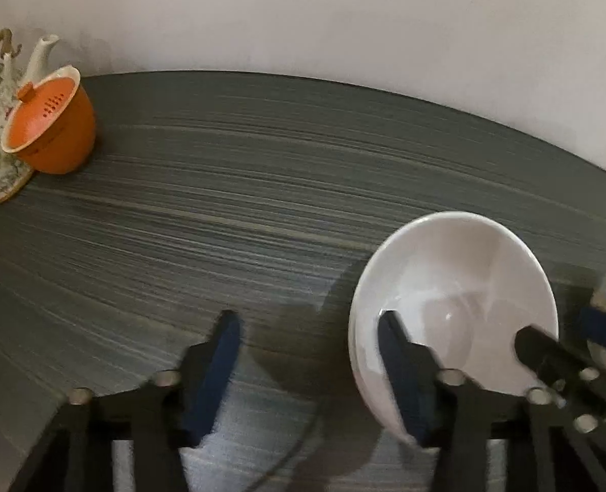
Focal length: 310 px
**Question:** At which pixel can you see a larger white bowl, and how far away, in inches?
**Answer:** (454,299), 6 in

**Question:** Could you estimate how far the orange lidded cup is from the camera? I need it in inches. Round it. Answer in a sentence.
**Answer:** It's roughly 7 in from the lens.

